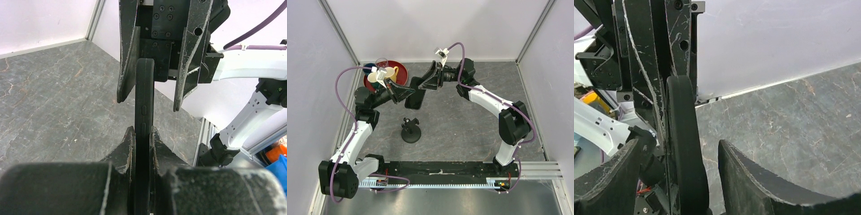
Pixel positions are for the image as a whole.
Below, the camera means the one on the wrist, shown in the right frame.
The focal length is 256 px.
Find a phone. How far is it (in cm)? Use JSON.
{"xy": [685, 142], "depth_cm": 11.7}
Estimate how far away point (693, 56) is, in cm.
22.7
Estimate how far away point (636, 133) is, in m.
0.536
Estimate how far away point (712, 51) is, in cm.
70.8
